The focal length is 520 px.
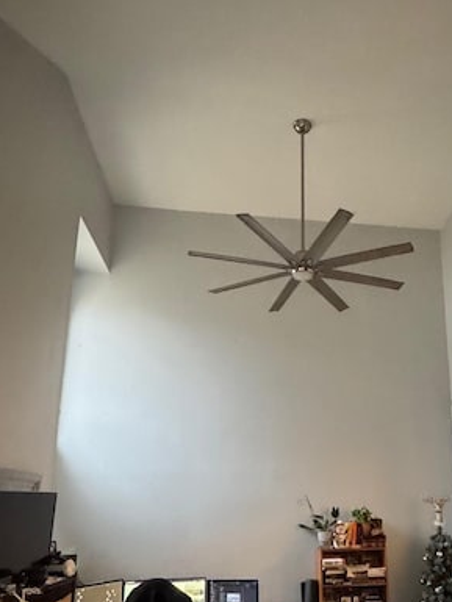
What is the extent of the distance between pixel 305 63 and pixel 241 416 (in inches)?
119

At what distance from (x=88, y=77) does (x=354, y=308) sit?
3046 mm

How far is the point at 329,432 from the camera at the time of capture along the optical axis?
196 inches

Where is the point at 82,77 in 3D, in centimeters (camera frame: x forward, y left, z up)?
(429, 95, 151)

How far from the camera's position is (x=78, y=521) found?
4.65 metres

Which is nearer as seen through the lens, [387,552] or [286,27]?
[286,27]

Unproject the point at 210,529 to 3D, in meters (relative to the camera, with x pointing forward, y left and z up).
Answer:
(4.61, 0.13, -2.11)

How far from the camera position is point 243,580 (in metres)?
4.29

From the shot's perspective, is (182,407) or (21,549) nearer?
(21,549)

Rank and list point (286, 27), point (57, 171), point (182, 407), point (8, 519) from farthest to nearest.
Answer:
point (182, 407)
point (57, 171)
point (286, 27)
point (8, 519)

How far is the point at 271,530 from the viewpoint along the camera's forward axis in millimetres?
4592

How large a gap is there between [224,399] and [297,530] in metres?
1.45

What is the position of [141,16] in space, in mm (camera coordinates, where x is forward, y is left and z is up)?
(3615, 443, 1637)

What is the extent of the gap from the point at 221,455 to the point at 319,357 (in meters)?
1.41

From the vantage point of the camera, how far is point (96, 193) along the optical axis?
5.26 metres

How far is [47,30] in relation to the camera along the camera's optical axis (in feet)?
12.4

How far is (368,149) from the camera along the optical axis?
4.69 m

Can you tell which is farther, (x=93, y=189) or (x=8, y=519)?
(x=93, y=189)

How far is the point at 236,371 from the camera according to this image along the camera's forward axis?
5260mm

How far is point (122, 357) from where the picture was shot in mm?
5324

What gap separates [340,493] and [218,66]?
144 inches

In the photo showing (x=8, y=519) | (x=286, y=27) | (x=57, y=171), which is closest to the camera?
(x=8, y=519)

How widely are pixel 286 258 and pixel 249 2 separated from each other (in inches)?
57.3
